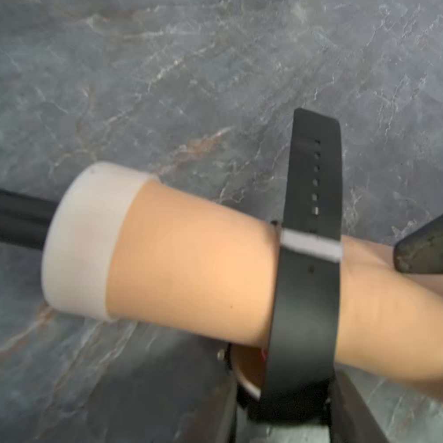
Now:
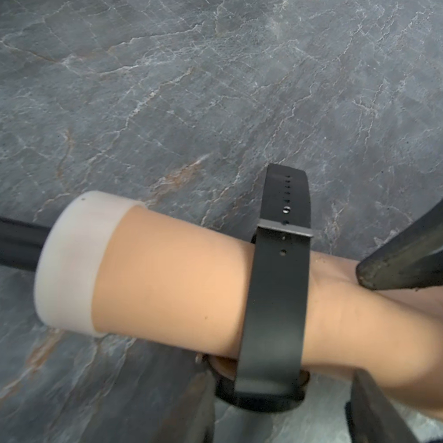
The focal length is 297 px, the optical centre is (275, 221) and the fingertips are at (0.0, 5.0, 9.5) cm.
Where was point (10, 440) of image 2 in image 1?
[14, 393]
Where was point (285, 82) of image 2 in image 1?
[308, 66]
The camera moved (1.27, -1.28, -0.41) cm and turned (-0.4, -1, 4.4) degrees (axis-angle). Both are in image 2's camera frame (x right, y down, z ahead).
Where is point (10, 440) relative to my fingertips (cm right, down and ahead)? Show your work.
In image 1: (14, 393)
Lens distortion: small, but non-square pixels can throw off triangulation
Estimated depth: about 10.3 cm
Right of the camera: about -9.2 cm
Down from the camera: about 7.1 cm
From the fingertips = (right, down, depth) - fingertips = (-9.2, 7.1, 10.3) - (0.0, 5.0, 9.5) = (-9.2, 2.1, 0.8) cm
Is that point where the fingertips would close? no
